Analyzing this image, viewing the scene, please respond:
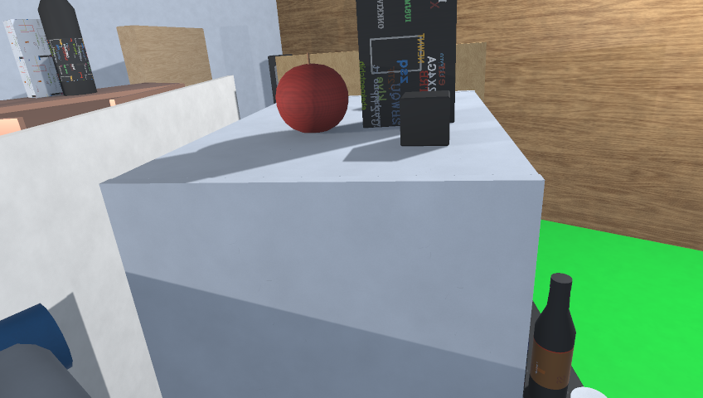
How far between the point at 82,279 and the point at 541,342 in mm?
744

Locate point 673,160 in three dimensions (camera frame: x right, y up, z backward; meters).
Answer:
(1.754, 0.210, -2.292)

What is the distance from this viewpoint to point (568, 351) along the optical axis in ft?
2.158

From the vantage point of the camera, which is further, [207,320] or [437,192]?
[207,320]

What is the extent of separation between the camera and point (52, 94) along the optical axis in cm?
125.6

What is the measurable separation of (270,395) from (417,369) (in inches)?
5.02

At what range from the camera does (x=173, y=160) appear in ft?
1.163

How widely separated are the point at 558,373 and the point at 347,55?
1.076m

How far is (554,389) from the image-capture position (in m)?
0.683

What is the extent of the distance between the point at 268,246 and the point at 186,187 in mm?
70

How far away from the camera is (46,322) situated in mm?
319

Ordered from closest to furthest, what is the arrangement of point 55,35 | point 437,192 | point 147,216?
point 437,192 → point 147,216 → point 55,35

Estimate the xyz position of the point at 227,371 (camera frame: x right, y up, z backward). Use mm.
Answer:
(-103, -143, -349)

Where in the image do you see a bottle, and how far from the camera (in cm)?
(553,342), 65.4 cm

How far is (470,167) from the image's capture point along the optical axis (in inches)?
11.07

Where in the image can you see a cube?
[424,118]

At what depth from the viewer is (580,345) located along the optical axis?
1.722m

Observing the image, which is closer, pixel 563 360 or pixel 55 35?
pixel 563 360

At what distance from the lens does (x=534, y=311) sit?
36.89 inches
